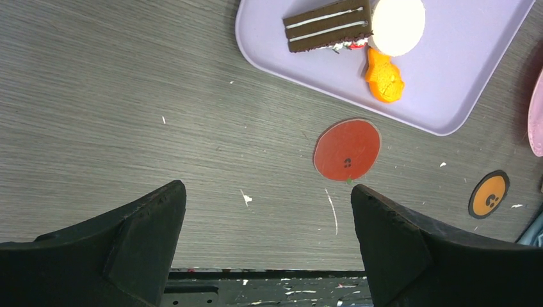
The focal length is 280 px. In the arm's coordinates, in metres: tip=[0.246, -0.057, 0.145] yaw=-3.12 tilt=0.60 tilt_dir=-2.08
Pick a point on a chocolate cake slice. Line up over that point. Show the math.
Chocolate cake slice: at (334, 25)
Spot straight below the gripper: (223, 127)
Offset right in the picture ≈ 0.089 m
Offset up in the picture ≈ 0.089 m
Picture right, in the arm's axes = (cos(yaw), sin(yaw)) = (cos(-3.12), sin(-3.12)) = (-1.000, -0.022)
Picture up, in the arm's axes = (-sin(yaw), cos(yaw)) = (0.022, -1.000)
Move = offset right * picture right + offset up * picture up = 0.089 * (-1.000, -0.022) + 0.089 * (0.022, -1.000) = (-0.087, -0.091) m
Goal = tip + move = (0.246, -0.057) + (-0.087, -0.091) = (0.159, -0.148) m
Length of the move = sqrt((-0.087)^2 + (-0.091)^2) = 0.126 m
Lined up already (within 0.02 m)? 0.126 >= 0.02, so no
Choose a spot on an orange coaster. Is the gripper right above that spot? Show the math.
Orange coaster: at (348, 147)
Spot straight below the gripper: (223, 127)
Offset right in the picture ≈ 0.141 m
Offset up in the picture ≈ -0.035 m
Picture right, in the arm's axes = (cos(yaw), sin(yaw)) = (cos(-3.12), sin(-3.12)) = (-1.000, -0.022)
Picture up, in the arm's axes = (-sin(yaw), cos(yaw)) = (0.022, -1.000)
Move = offset right * picture right + offset up * picture up = 0.141 * (-1.000, -0.022) + (-0.035) * (0.022, -1.000) = (-0.142, 0.032) m
Goal = tip + move = (0.246, -0.057) + (-0.142, 0.032) = (0.104, -0.025) m
Length of the move = sqrt((-0.142)^2 + 0.032^2) = 0.146 m
Lined up (within 0.02 m)? 0.146 >= 0.02, so no
